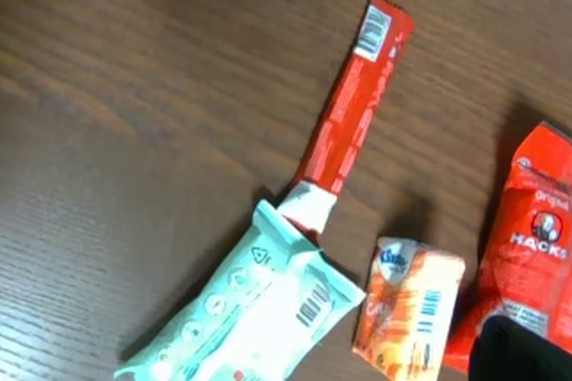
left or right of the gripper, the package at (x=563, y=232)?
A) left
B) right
B
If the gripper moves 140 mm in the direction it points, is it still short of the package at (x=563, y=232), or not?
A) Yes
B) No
A
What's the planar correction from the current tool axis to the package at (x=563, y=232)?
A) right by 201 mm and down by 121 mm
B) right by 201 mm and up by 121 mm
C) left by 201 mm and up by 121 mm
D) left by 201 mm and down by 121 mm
A
